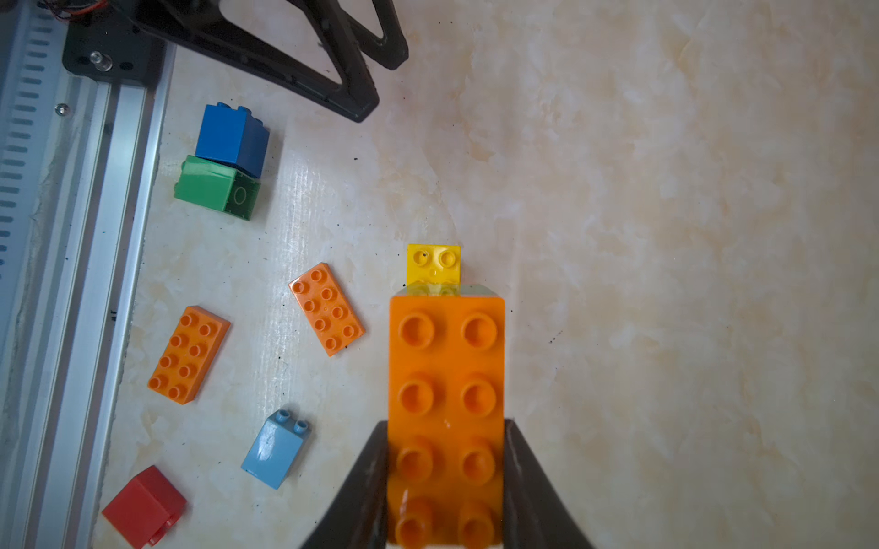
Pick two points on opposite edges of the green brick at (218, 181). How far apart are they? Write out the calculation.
Physical size ~ 3.1 cm
Edge pixels: (210, 208), (223, 166)
Size in the image = sqrt((223 - 210)**2 + (208 - 166)**2) = 44 px
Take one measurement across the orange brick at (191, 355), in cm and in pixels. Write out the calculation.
Physical size ~ 3.5 cm
Edge pixels: (168, 344), (210, 365)
Size in the image = sqrt((210 - 168)**2 + (365 - 344)**2) = 47 px
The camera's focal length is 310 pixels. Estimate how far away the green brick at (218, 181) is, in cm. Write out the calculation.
Depth = focal length * physical size / size in the image = 310 * 3.1 / 44 = 21.8 cm
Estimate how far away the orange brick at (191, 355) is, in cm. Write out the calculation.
Depth = focal length * physical size / size in the image = 310 * 3.5 / 47 = 23.1 cm
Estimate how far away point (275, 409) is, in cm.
24.7
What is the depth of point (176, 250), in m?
0.253
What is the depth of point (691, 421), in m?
0.257
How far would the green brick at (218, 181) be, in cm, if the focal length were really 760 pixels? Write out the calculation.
Depth = focal length * physical size / size in the image = 760 * 3.1 / 44 = 53.5 cm
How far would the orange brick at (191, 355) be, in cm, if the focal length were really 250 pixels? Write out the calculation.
Depth = focal length * physical size / size in the image = 250 * 3.5 / 47 = 18.6 cm
